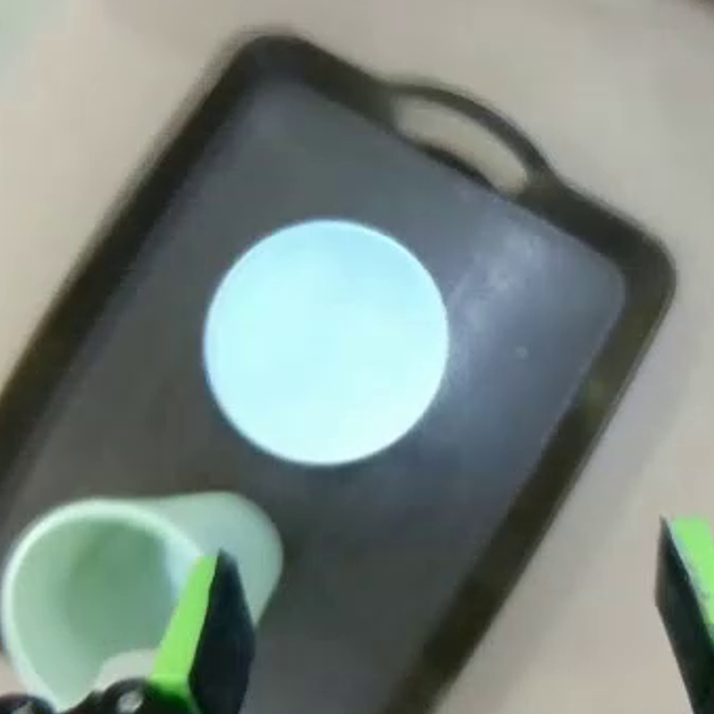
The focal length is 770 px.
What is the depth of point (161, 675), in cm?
9.2
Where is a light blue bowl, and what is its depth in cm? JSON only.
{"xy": [327, 340], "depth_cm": 35.4}
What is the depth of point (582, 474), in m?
0.397
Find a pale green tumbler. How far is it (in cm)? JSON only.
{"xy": [114, 588], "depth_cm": 31.2}
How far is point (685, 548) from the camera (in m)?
0.115
